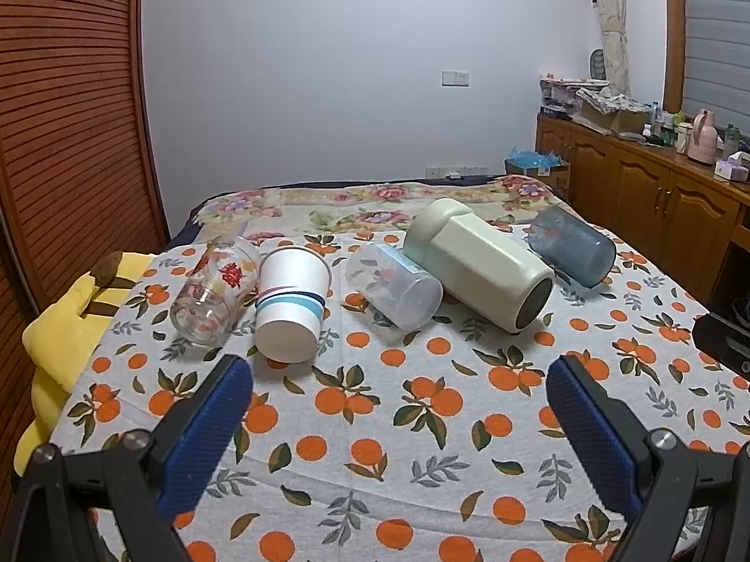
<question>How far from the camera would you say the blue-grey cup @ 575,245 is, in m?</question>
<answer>~0.401 m</answer>
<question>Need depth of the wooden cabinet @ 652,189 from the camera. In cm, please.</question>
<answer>~140.6 cm</answer>
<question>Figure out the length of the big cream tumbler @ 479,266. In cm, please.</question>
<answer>~15.0 cm</answer>
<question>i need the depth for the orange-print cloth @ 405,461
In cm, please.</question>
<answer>~22.0 cm</answer>
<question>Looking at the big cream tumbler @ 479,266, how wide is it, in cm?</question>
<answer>~7.5 cm</answer>
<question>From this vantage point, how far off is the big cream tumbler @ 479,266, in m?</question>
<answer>~0.326 m</answer>
